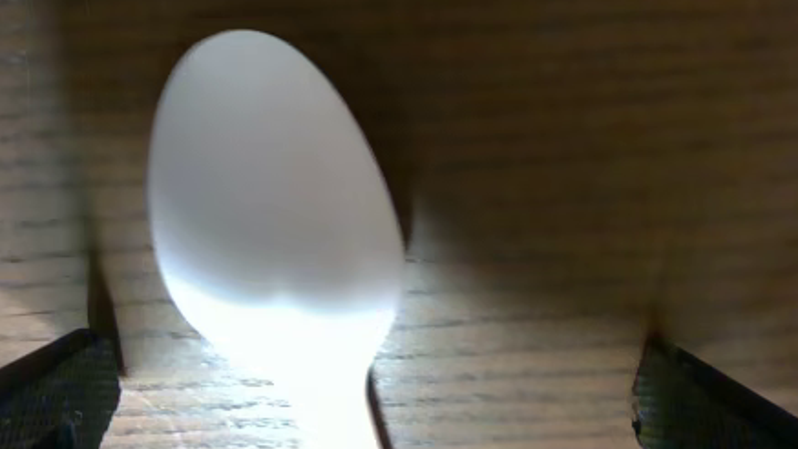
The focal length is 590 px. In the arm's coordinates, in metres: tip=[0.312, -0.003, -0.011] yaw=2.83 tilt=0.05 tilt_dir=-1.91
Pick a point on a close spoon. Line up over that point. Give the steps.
Close spoon: pixel (273, 218)
Where the gripper would land: (369, 374)
Error right in the image ≈ -0.013 m
Error up in the image ≈ 0.031 m
Image right, in the arm's axes = (cos(yaw), sin(yaw)) = (cos(2.83), sin(2.83)) = (-0.952, 0.307)
Image up, in the arm's axes = (-sin(yaw), cos(yaw)) = (-0.307, -0.952)
Move = error right × image right + error up × image up = -0.013 × (-0.952, 0.307) + 0.031 × (-0.307, -0.952) = (0.003, -0.034) m
Target = tip + move = (0.312, -0.003) + (0.003, -0.034) = (0.315, -0.037) m
Distance to move = √(0.003² + (-0.034)²) = 0.034 m
Lined up before the move (within 0.02 m)? 0.034 ≥ 0.02, so no
